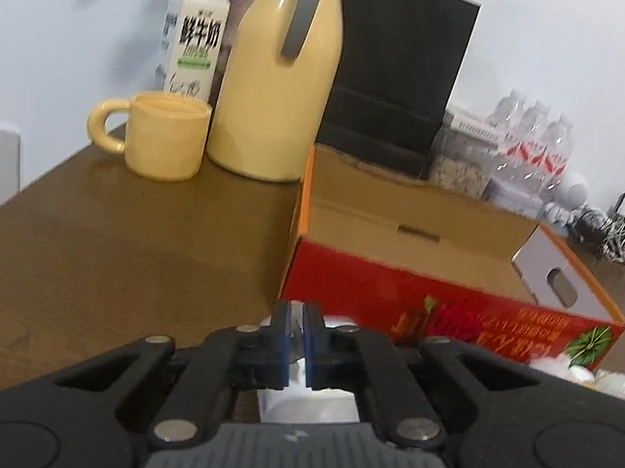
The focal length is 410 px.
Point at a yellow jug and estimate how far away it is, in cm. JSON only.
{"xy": [289, 36], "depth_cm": 42.3}
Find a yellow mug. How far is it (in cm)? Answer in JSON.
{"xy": [166, 131], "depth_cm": 42.0}
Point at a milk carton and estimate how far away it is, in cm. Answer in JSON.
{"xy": [196, 6], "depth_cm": 51.0}
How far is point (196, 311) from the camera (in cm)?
28.1
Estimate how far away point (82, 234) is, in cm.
31.6
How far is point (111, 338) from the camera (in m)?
0.23
